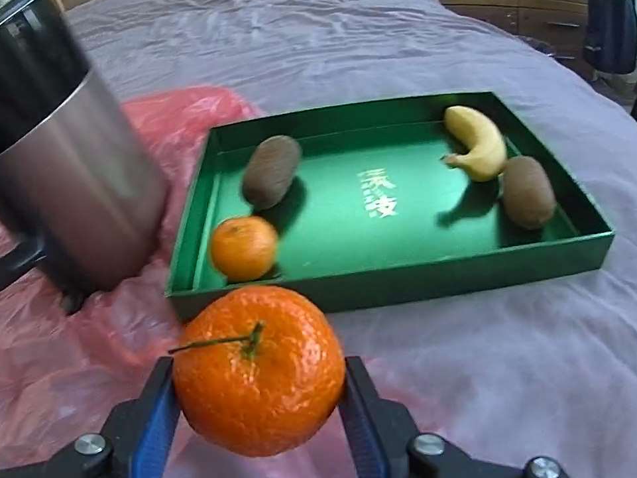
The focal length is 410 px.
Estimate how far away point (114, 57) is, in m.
0.853
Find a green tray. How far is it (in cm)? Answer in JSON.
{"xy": [375, 223], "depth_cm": 28.9}
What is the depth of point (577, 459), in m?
0.135
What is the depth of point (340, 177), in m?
0.336
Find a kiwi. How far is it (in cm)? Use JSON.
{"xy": [268, 175], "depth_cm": 31.1}
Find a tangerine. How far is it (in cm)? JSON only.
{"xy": [261, 360], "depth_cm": 9.6}
